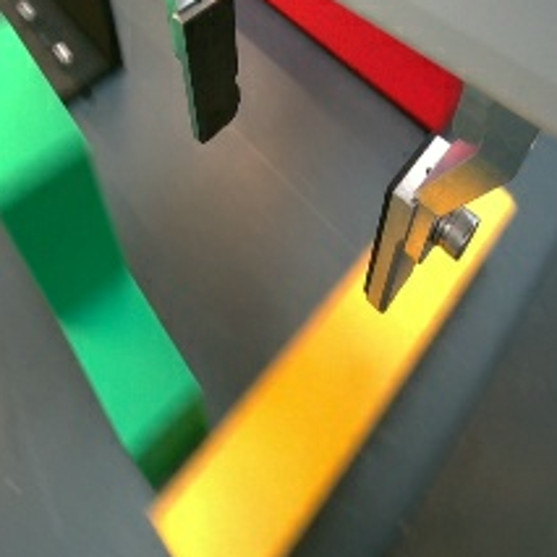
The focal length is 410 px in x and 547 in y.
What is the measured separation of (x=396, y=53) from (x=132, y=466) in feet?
0.798

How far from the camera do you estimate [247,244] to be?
0.234 meters

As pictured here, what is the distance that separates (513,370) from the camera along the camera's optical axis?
0.641 feet

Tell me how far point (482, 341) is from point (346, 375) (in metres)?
0.097

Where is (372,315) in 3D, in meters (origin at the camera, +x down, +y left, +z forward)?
(0.012, -0.041, 0.179)

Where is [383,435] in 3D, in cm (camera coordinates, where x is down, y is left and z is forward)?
(5.6, -5.0, 19.5)

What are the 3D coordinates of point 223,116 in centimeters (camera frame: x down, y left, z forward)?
(-5.2, 2.3, 17.3)

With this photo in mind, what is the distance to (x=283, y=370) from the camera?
0.547 feet

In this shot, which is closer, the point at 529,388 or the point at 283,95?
the point at 529,388

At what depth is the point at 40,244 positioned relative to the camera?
0.134 meters

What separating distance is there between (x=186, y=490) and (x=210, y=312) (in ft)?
0.270

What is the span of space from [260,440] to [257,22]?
0.260 metres

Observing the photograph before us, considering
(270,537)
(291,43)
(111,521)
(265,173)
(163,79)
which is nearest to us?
(270,537)

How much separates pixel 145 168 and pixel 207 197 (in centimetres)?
4.4

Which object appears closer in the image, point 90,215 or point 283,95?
point 90,215

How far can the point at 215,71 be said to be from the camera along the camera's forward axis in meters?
0.160

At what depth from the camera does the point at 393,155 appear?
27.1 centimetres

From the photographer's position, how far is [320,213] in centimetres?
24.7

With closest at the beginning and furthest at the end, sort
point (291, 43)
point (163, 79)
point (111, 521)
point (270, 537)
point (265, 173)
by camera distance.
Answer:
point (270, 537) → point (111, 521) → point (265, 173) → point (163, 79) → point (291, 43)

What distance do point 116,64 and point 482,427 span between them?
0.281 metres

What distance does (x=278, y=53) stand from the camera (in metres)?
0.307

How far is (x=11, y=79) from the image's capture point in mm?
133
